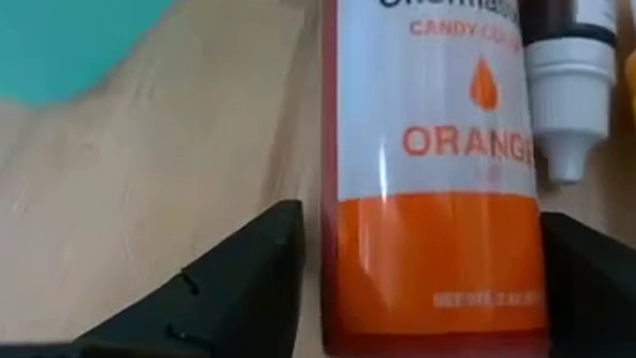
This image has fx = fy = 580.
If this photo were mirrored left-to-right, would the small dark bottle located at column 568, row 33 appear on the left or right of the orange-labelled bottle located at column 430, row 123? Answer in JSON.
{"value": "left"}
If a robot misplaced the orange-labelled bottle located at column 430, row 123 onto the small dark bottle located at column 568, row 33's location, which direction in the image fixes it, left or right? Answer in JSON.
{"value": "left"}
